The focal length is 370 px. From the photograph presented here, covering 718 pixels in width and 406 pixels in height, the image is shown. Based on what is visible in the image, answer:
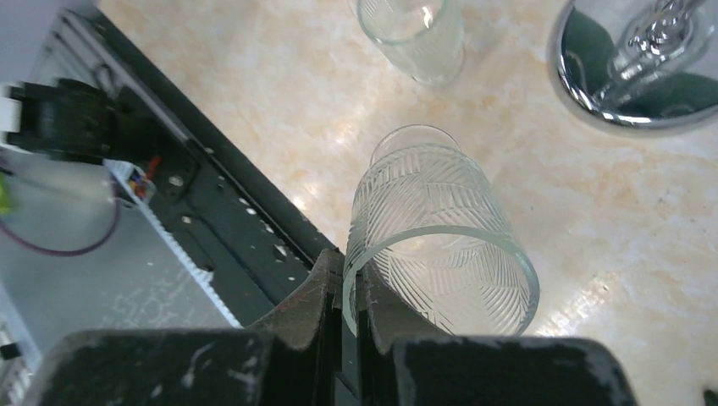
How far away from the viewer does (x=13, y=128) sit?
35.8cm

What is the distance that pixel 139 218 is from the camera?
1.683 feet

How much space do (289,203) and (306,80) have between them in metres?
0.14

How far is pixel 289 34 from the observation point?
16.21 inches

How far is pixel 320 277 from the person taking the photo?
108 mm

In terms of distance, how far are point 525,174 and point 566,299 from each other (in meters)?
0.11

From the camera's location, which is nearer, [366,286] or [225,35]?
[366,286]

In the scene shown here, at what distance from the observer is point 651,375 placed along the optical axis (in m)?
0.28

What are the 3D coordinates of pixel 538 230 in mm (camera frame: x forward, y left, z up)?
(316, -155, -22)

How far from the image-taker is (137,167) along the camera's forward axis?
511 millimetres

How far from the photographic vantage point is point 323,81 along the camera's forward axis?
39.6 cm

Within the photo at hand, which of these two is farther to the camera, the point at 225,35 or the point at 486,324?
the point at 225,35

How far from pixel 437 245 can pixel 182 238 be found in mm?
411

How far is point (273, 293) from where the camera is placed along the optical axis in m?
0.42

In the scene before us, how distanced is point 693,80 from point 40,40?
85.5 cm

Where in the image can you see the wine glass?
[440, 245]

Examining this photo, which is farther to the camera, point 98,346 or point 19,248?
point 19,248

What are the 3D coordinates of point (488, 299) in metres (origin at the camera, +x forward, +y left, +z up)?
(0.149, -0.053, -0.038)
